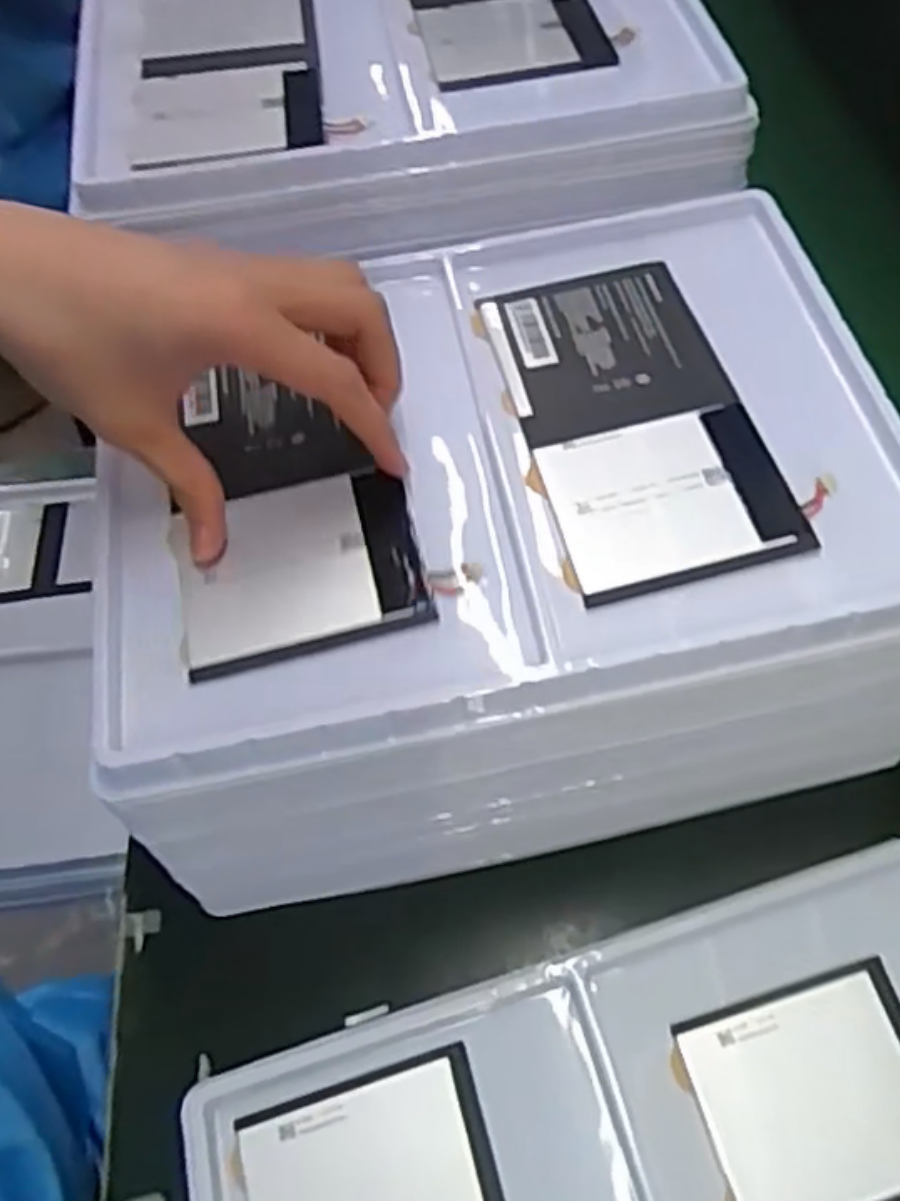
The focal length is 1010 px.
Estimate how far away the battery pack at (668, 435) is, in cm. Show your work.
Opposite edges: (597, 273), (693, 581)
Real size: about 13.5 cm
Size in the image = sqrt((693 - 597)^2 + (581 - 273)^2) = 323 px
Depth = focal length * real size / size in the image = 1010 * 13.5 / 323 = 42.2 cm
